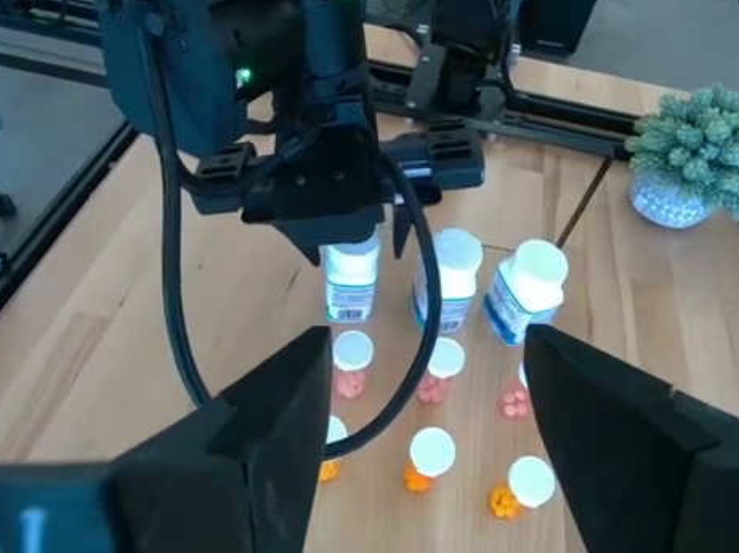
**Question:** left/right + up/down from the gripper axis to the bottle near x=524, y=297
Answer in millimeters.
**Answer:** 88 mm right, 102 mm down

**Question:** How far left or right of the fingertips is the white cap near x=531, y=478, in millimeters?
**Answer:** 72 mm right

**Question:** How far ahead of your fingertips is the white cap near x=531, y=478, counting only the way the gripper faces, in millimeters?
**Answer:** roughly 143 mm

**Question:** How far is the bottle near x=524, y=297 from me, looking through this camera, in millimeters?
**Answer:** roughly 379 mm

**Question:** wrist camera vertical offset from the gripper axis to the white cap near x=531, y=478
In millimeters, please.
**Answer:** 171 mm down

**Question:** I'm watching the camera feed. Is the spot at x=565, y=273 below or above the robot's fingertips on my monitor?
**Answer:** above

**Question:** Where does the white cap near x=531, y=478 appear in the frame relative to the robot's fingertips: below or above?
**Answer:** below

